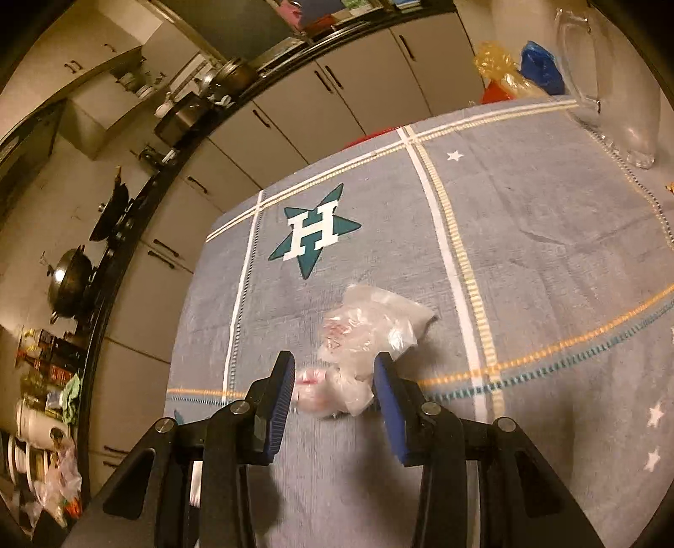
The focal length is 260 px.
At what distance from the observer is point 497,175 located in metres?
0.166

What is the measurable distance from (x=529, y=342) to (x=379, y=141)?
0.861 ft

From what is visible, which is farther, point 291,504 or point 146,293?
point 146,293

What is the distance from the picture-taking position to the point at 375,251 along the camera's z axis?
0.653ft

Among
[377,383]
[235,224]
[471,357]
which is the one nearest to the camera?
[377,383]

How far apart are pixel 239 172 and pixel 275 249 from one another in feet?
4.402

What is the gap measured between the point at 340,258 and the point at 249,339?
11.1cm

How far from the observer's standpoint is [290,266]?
0.242m

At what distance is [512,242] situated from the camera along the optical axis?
0.141m

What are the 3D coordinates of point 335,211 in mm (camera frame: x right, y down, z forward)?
(3, -78, 246)

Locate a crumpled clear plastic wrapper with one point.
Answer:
(371, 325)

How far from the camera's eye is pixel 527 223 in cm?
13.9

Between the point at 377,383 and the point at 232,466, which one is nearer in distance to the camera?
the point at 232,466

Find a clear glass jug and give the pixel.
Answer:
[590,63]

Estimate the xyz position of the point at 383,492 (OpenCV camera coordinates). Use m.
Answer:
(0.030, 0.118, 0.116)

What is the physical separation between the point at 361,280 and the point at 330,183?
139 mm

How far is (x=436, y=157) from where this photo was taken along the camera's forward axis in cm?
20.9

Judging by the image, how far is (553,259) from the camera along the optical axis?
0.395ft

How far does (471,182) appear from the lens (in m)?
0.178
